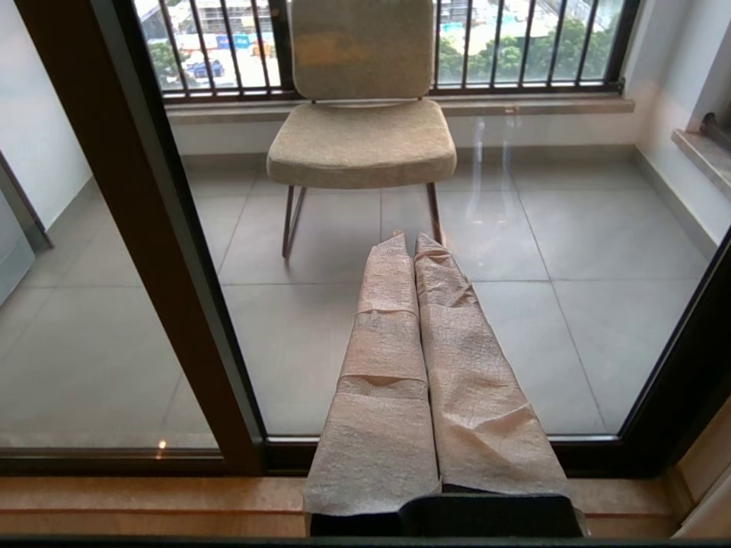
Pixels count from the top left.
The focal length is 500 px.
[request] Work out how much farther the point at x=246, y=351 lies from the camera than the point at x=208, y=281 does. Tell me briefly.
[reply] Roughly 18.4 centimetres farther from the camera.
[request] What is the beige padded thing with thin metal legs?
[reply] A chair.
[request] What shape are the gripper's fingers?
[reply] Long and tapered.
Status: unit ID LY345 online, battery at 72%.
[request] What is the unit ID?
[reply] The unit ID is LY345.
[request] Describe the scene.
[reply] A gripper with two fingers wrapped in wrinkled, beige material points toward a glass door or window with a dark frame. Beyond the glass is a balcony with grey floor tiles and a beige padded chair. Behind the chair are dark railings, with greenery and buildings outside.
